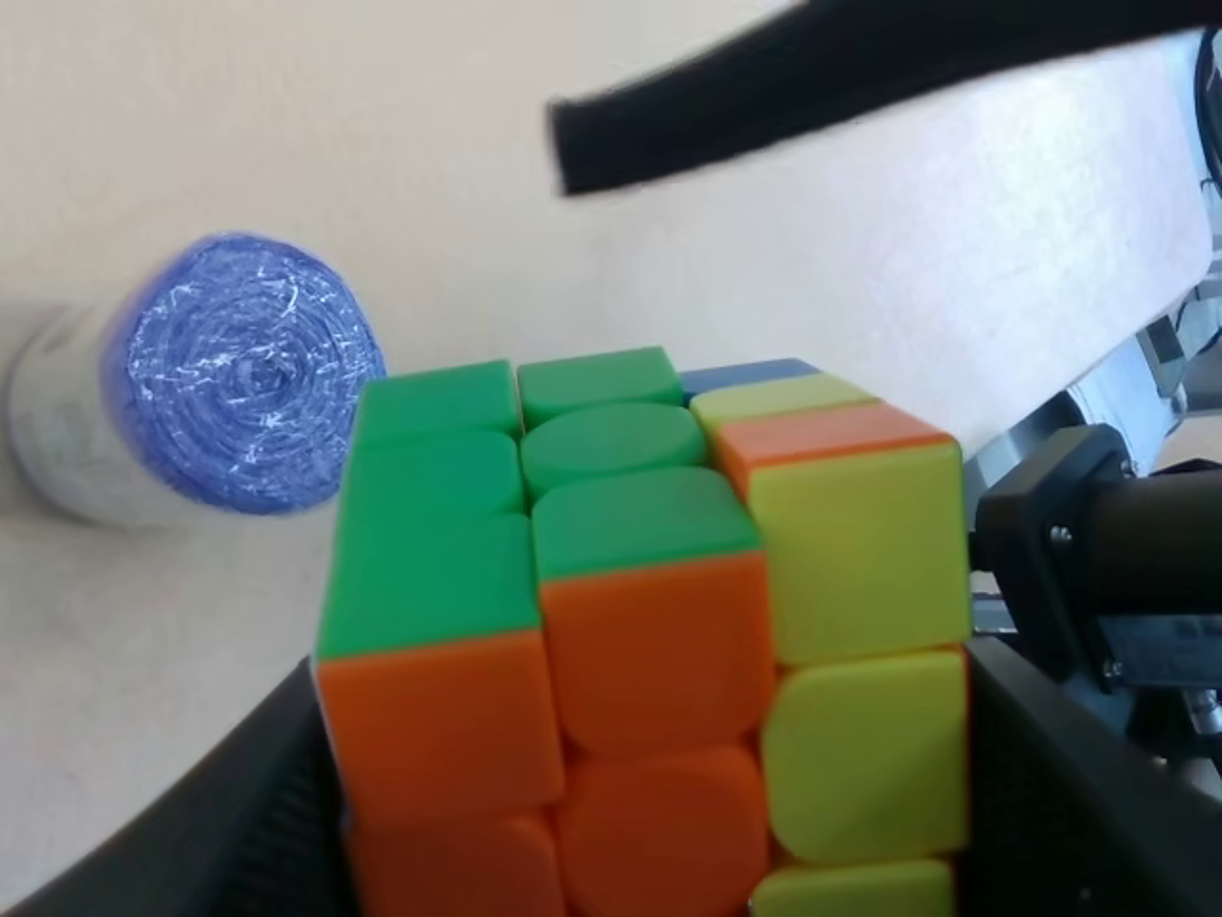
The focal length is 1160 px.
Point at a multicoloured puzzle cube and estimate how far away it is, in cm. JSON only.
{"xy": [642, 669], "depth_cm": 9.8}
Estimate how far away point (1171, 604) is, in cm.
51.2
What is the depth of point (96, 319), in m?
0.270
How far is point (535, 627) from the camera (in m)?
0.093
